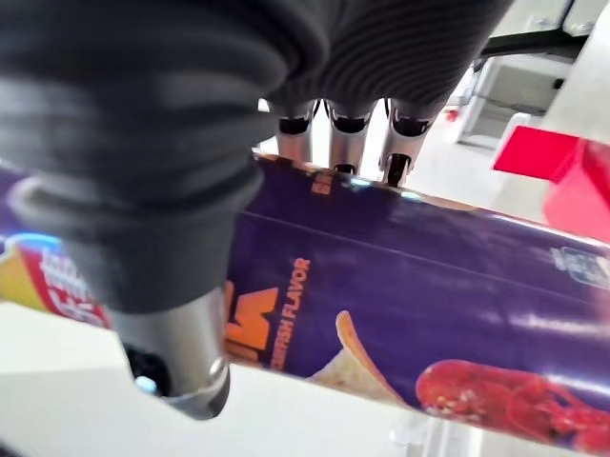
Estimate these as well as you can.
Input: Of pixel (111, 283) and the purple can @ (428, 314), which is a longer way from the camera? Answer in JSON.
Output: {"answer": "purple can @ (428, 314)"}
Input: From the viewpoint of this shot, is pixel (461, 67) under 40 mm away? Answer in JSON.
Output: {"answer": false}
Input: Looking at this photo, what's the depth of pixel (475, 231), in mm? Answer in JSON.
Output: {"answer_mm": 96}
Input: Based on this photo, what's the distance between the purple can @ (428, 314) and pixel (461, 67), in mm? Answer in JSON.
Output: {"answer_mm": 67}
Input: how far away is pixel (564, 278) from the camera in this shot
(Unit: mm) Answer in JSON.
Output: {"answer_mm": 89}
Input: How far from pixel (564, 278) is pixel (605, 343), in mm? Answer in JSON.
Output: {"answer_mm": 21}
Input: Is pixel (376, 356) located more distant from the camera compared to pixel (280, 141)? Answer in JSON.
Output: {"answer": false}
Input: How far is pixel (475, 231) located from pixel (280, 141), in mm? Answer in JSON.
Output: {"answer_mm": 85}
